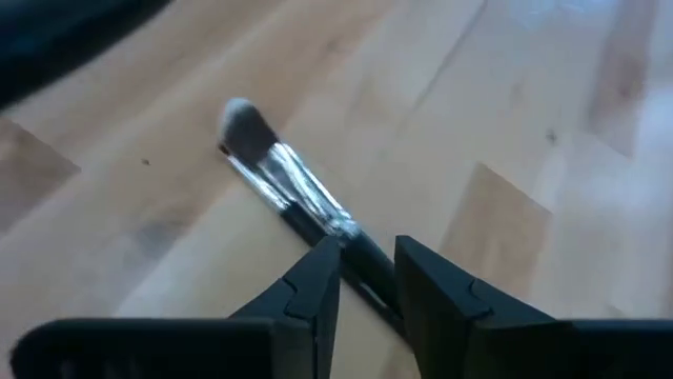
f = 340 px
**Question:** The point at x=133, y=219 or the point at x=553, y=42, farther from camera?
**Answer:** The farther one is the point at x=553, y=42.

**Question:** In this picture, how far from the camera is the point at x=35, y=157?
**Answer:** Somewhere near 120 millimetres.

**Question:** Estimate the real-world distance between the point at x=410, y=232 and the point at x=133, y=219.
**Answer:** It's about 111 millimetres.

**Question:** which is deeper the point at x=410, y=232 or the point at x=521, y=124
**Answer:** It's the point at x=521, y=124.

